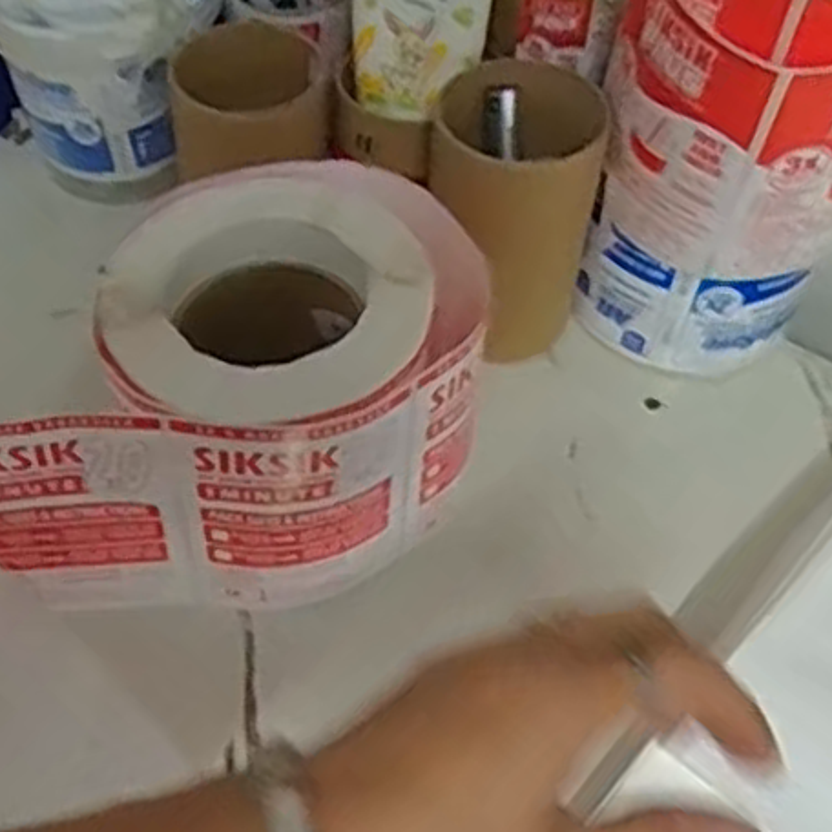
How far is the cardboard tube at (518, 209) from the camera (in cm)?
55.7
